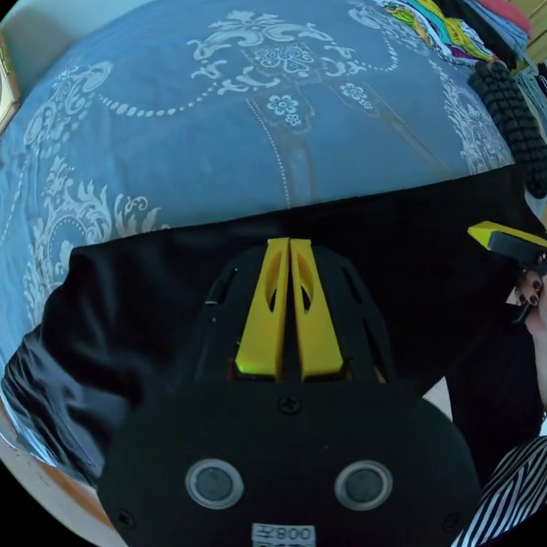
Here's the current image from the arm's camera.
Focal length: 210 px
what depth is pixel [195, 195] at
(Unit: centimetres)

25.8 centimeters

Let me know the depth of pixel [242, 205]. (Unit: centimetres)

26.3 centimeters

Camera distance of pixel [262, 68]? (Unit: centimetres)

26.0 centimeters

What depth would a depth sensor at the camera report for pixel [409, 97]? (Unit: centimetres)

28.1 centimeters

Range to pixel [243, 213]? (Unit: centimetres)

26.3 centimeters

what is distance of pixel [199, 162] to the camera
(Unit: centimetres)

25.7 centimeters

